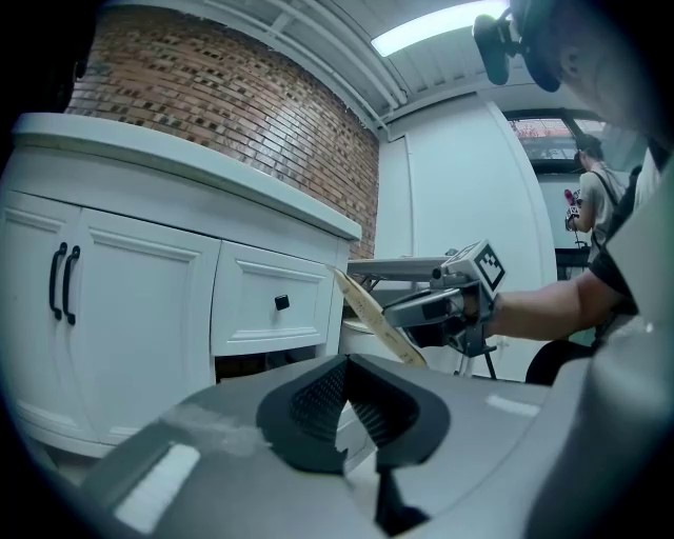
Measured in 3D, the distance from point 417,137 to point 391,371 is 190.4 centimetres.
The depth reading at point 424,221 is 108.5 centimetres.
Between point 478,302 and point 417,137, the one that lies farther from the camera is point 417,137.
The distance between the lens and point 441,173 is 102.7 centimetres.
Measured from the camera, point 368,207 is 130.5 centimetres away.
